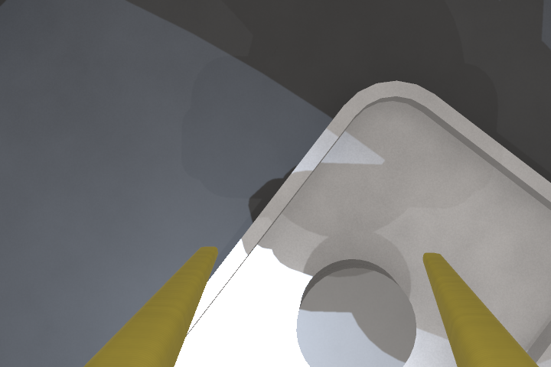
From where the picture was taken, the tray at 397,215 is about 8.1 inches away.
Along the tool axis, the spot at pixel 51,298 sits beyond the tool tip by 1.1 inches.
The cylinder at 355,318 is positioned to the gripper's right.
